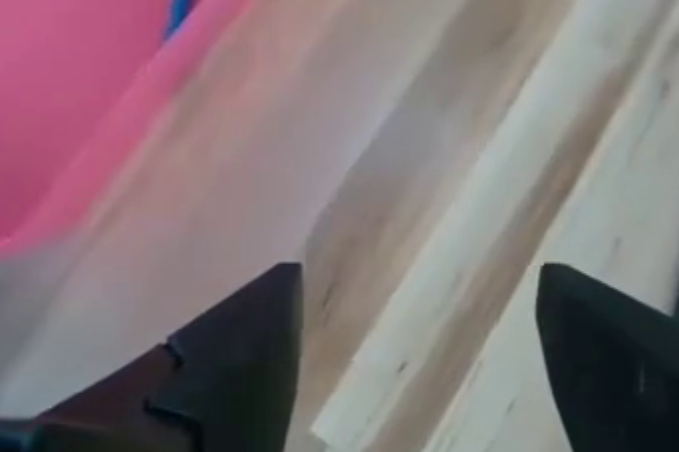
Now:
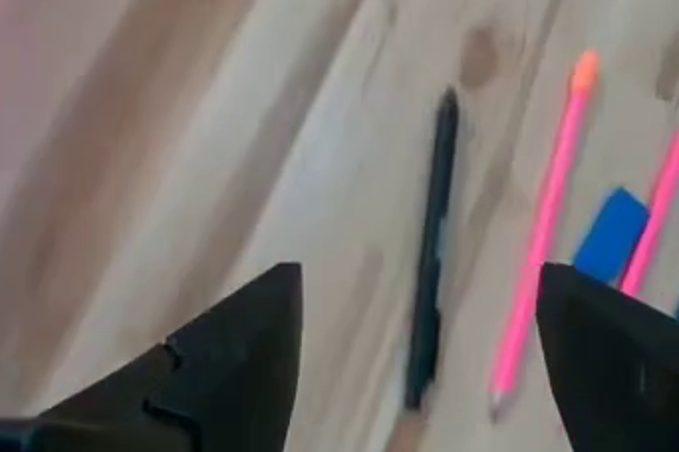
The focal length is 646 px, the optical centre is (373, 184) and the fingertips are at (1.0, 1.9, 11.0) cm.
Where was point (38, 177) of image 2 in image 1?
[339, 204]
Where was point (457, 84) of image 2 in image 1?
out of view
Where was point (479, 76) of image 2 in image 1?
out of view
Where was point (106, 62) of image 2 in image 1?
[403, 108]
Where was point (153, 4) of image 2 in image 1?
[449, 57]
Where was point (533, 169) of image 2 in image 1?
out of view
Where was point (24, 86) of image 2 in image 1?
[334, 123]
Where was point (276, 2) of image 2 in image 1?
[558, 66]
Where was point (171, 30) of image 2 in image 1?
[462, 83]
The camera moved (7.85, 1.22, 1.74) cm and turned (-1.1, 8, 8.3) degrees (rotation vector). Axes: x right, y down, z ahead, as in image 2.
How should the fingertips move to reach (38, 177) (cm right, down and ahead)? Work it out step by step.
Same point in image 1: (339, 204)
Lens distortion: small
Without the rotation = (339, 204) rotated by (1.1, -8, -8.3) degrees = (250, 203)
Shift in x = 250 - 38 = 212 px
Pixels from centre = 250 - 373 = -123 px
Depth = (focal length × move right - pixels from centre × move ahead) / shift = (646 × 7.85 - (-123) × 1.74) / 212 = (5071.1 - (-214.02)) / 212 = 5285.12 / 212 = 24.9 cm
Right of the camera = (x - centre x) × depth / focal length = (38 - 373) × 24.9 / 646 = -12.9 cm
Down from the camera = (y - centre y) × depth / focal length = (177 - 184) × 24.9 / 646 = -0.3 cm
From the fingertips = (right, down, depth) - fingertips = (-12.9, -0.3, 24.9) - (1.0, 1.9, 11.0) = (-13.9, -2.2, 13.9) cm
Between the fingers? no
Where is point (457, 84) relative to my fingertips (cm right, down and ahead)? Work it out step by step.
Same point in image 1: out of view, so can't triangulate
Depth by eye ≈ 31.1 cm
Right of the camera = (x - centre x) × depth / focal length = (457 - 373) × 31.1 / 646 = 4.0 cm
Down from the camera = (y - centre y) × depth / focal length = (84 - 184) × 31.1 / 646 = -4.8 cm
From the fingertips = (right, down, depth) - fingertips = (4.0, -4.8, 31.1) - (1.0, 1.9, 11.0) = (3.0, -6.7, 20.1) cm
Between the fingers? no
